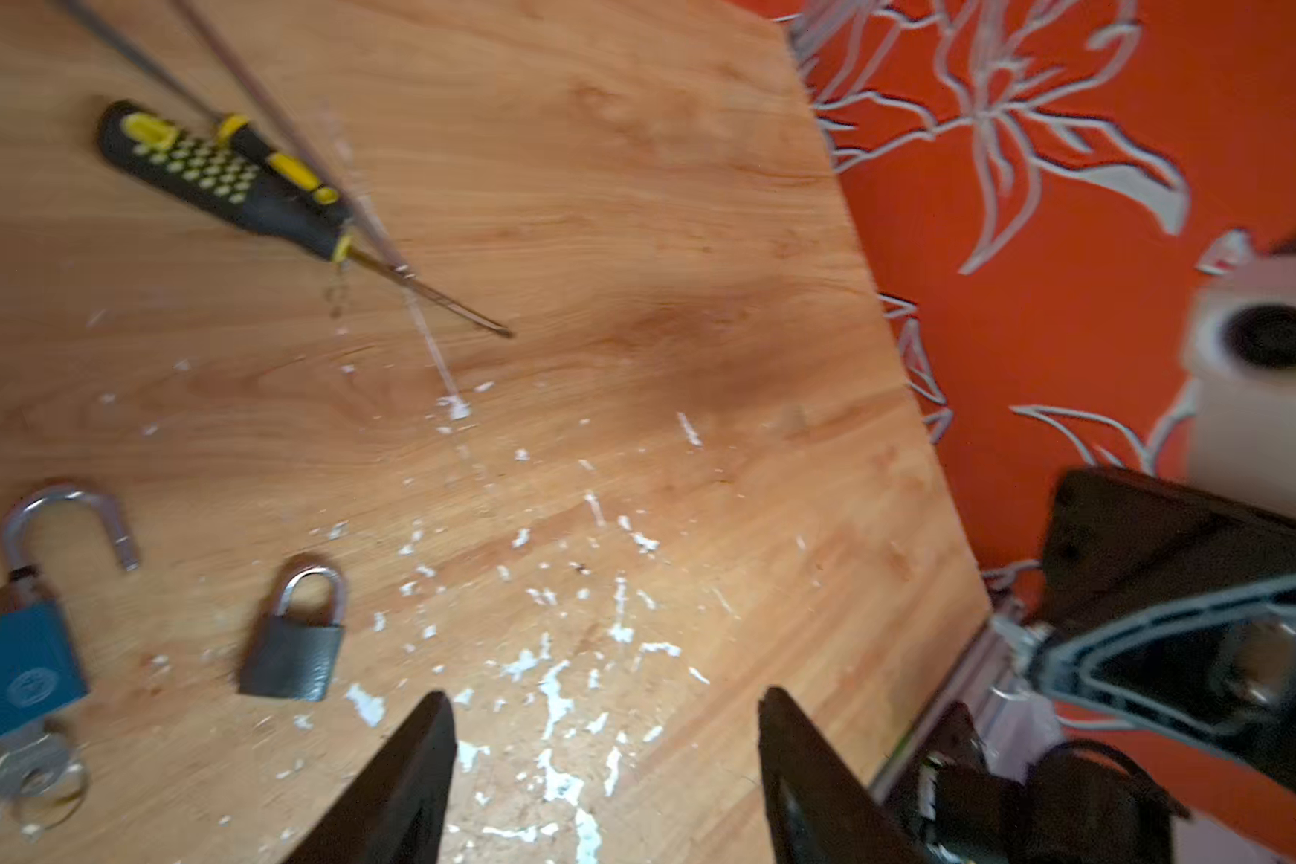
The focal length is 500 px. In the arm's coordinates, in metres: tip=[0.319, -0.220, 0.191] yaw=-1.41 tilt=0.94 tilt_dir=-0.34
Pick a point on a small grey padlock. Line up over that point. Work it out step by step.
Small grey padlock: at (296, 642)
Spot straight below the gripper: (390, 653)
Gap right in the picture ~ -0.040 m
Gap up in the picture ~ 0.007 m
Picture right, in the arm's axes = (cos(yaw), sin(yaw)) = (cos(-1.41), sin(-1.41)) = (0.160, -0.987)
Picture up, in the arm's axes = (-sin(yaw), cos(yaw)) = (0.987, 0.160)
Move = gap right * picture right + gap up * picture up = -0.040 * (0.160, -0.987) + 0.007 * (0.987, 0.160) = (0.001, 0.041) m
Goal = tip + move = (0.319, -0.220) + (0.001, 0.041) = (0.320, -0.179) m
Length of the move = sqrt(0.001**2 + 0.041**2) = 0.041 m
Lined up before moving (within 0.02 m)? 0.041 >= 0.02, so no
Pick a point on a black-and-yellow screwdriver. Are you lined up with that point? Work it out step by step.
Black-and-yellow screwdriver: at (226, 178)
Spot straight below the gripper: (390, 653)
Gap right in the picture ~ -0.097 m
Gap up in the picture ~ 0.187 m
Picture right, in the arm's axes = (cos(yaw), sin(yaw)) = (cos(-1.41), sin(-1.41)) = (0.160, -0.987)
Picture up, in the arm's axes = (-sin(yaw), cos(yaw)) = (0.987, 0.160)
Move = gap right * picture right + gap up * picture up = -0.097 * (0.160, -0.987) + 0.187 * (0.987, 0.160) = (0.169, 0.126) m
Goal = tip + move = (0.319, -0.220) + (0.169, 0.126) = (0.488, -0.094) m
Length of the move = sqrt(0.169**2 + 0.126**2) = 0.211 m
Lined up (within 0.02 m)? 0.211 >= 0.02, so no
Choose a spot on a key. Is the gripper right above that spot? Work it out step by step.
Key: at (36, 765)
Spot straight below the gripper: (390, 653)
Gap right in the picture ~ -0.109 m
Gap up in the picture ~ -0.026 m
Picture right, in the arm's axes = (cos(yaw), sin(yaw)) = (cos(-1.41), sin(-1.41)) = (0.160, -0.987)
Picture up, in the arm's axes = (-sin(yaw), cos(yaw)) = (0.987, 0.160)
Move = gap right * picture right + gap up * picture up = -0.109 * (0.160, -0.987) + (-0.026) * (0.987, 0.160) = (-0.043, 0.103) m
Goal = tip + move = (0.319, -0.220) + (-0.043, 0.103) = (0.276, -0.117) m
Length of the move = sqrt((-0.043)**2 + 0.103**2) = 0.112 m
Lined up (within 0.02 m)? 0.112 >= 0.02, so no
